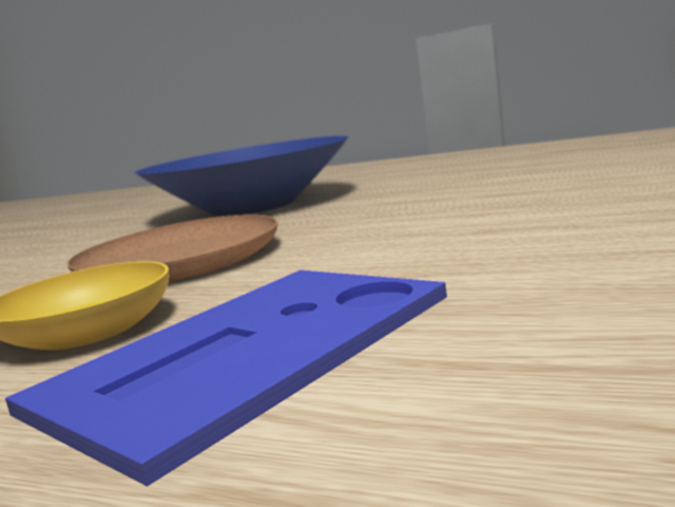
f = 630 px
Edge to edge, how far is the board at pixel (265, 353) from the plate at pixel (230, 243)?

3.1 in.

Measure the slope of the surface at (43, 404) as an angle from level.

0°.

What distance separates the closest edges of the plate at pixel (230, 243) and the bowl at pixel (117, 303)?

0.6 in.

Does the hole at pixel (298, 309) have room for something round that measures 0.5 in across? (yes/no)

Yes.

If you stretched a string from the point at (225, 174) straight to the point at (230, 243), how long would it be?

4.6 in.

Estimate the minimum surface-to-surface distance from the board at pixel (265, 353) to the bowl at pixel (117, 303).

1.0 in.

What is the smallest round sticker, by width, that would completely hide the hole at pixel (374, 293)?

1.6 in.

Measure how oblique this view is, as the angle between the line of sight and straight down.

76°.

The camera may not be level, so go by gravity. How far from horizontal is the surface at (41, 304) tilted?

49°.

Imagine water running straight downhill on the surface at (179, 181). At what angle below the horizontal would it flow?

43°.

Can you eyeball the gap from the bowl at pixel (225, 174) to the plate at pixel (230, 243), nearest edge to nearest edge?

2.2 in.

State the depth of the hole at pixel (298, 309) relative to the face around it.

0.2 in.

